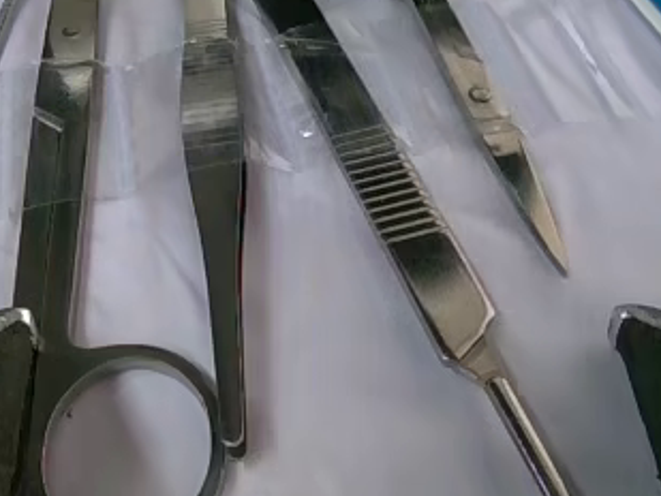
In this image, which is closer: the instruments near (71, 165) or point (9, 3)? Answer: the instruments near (71, 165)
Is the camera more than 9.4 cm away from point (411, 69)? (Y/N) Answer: Y
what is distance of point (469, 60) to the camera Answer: 14.5 cm
